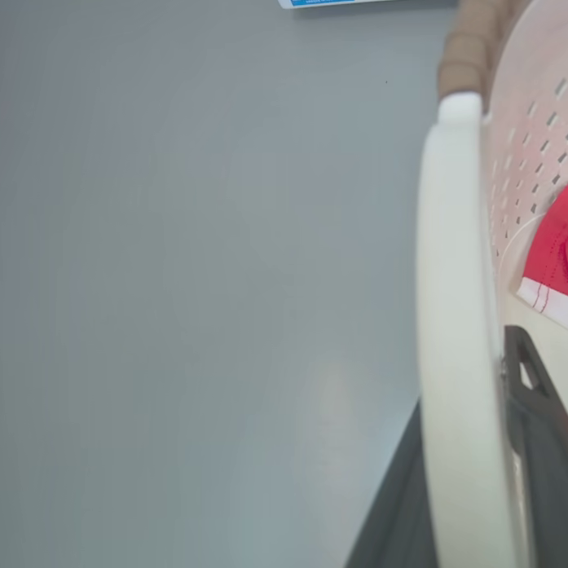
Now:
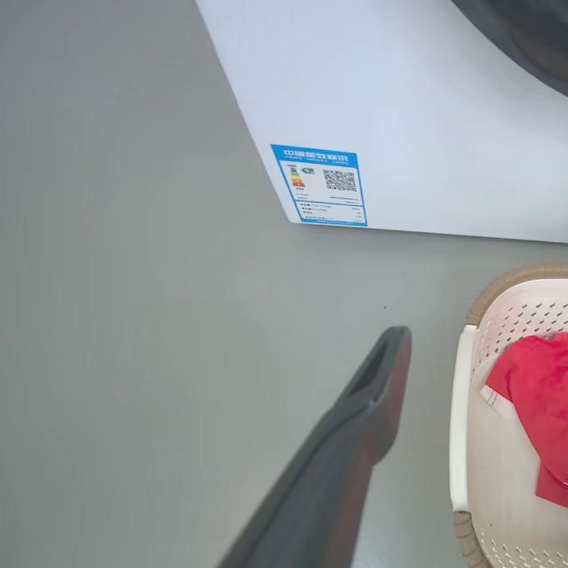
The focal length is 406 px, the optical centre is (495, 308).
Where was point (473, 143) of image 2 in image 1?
out of view
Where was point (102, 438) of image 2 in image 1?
out of view
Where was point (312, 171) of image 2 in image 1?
out of view
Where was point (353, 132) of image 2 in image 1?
out of view
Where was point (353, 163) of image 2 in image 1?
out of view
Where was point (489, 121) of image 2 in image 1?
out of view
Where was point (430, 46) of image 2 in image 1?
out of view
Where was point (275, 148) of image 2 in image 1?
out of view
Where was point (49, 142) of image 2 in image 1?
out of view
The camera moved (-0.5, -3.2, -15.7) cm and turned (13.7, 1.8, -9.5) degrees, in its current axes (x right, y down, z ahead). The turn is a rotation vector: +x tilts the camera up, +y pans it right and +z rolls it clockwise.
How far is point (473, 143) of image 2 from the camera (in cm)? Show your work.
In image 1: out of view, so can't triangulate
Depth ≈ 34.1 cm
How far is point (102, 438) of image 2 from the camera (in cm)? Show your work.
In image 1: out of view, so can't triangulate
Depth ≈ 36.0 cm
